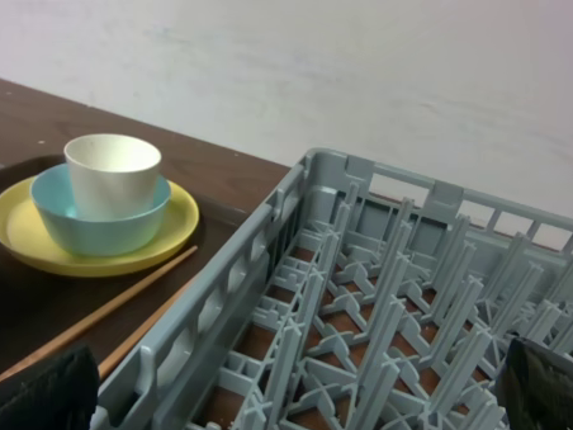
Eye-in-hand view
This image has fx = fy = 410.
Poking the light blue bowl @ <110, 239> so it moves away from the image's vertical centre line: right or left side? right
Suppose two copies of the light blue bowl @ <110, 239> slid sideways at the same speed in opposite directions. Which way, left or right, is the one that exits the photo first going? left
